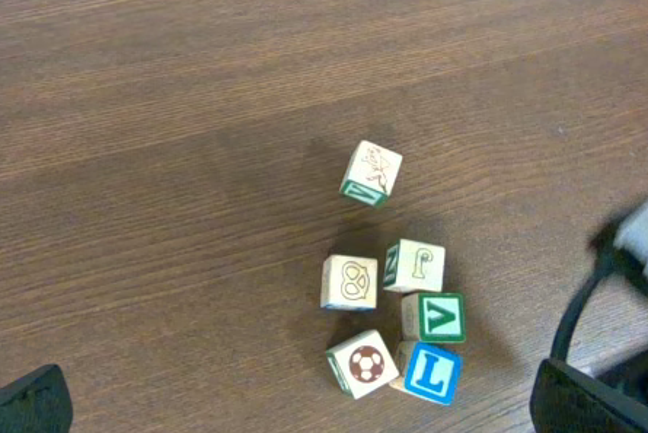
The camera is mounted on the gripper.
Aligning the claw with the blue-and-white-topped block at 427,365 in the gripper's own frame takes 7.4 cm right and 13.0 cm down.
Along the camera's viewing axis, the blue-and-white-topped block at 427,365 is 28.3 cm out.
